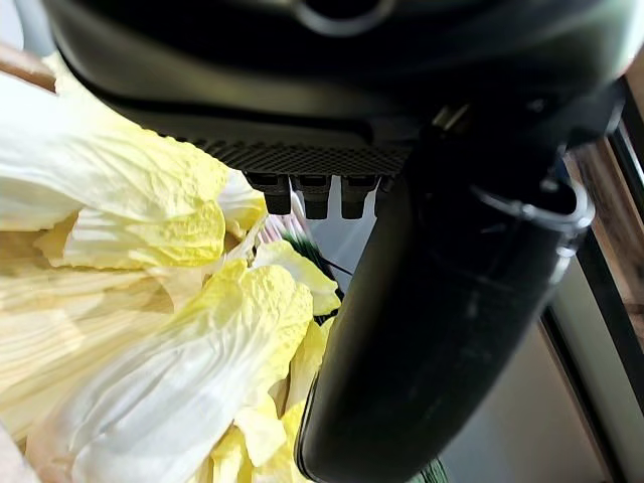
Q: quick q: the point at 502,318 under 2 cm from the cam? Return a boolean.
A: false
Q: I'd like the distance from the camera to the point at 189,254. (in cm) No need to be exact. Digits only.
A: 22
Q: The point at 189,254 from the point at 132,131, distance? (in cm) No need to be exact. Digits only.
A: 8
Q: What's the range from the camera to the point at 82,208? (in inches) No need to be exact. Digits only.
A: 6
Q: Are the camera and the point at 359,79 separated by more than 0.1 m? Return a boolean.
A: false
